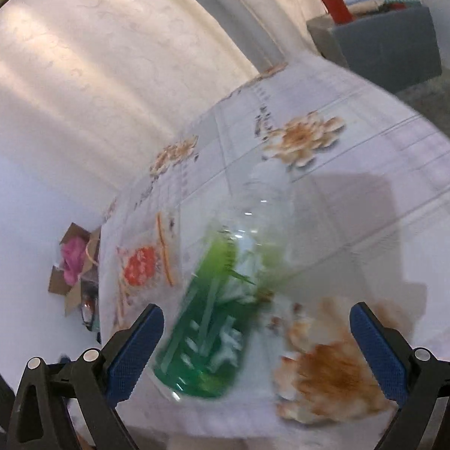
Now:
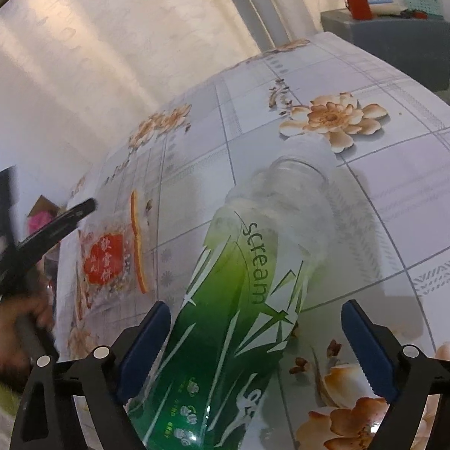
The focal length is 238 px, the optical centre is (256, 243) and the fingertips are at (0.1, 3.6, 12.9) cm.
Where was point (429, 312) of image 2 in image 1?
[369, 278]
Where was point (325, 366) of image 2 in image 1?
[291, 322]
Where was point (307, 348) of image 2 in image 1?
[279, 309]
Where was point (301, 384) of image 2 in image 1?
[275, 336]
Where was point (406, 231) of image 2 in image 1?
[351, 218]
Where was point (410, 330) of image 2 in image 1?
[355, 294]
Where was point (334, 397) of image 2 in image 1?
[298, 344]
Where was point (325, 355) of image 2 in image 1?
[291, 313]
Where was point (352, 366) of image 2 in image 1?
[311, 321]
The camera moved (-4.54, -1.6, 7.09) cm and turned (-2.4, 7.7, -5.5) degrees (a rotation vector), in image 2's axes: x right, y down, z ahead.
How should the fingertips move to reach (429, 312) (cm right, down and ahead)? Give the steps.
Match in image 1: (369, 278)
Lens distortion: too large to triangulate
Depth ≈ 11.2 cm
Right of the camera ≈ 10.5 cm
Down from the camera ≈ 4.2 cm
From the fingertips = (right, down, depth) − fingertips = (10.5, 4.2, 11.2) − (0.1, 3.6, 12.9) = (10.4, 0.6, -1.7) cm
If I closed now, would that point be between the fingertips? no
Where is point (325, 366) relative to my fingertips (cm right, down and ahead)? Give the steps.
Match in image 1: (291, 322)
Lens distortion: too large to triangulate
Depth ≈ 12.8 cm
Right of the camera ≈ 4.2 cm
Down from the camera ≈ 7.6 cm
From the fingertips = (right, down, depth) − fingertips = (4.2, 7.6, 12.8) − (0.1, 3.6, 12.9) = (4.1, 4.0, -0.1) cm
If I closed now, would that point be between the fingertips? no
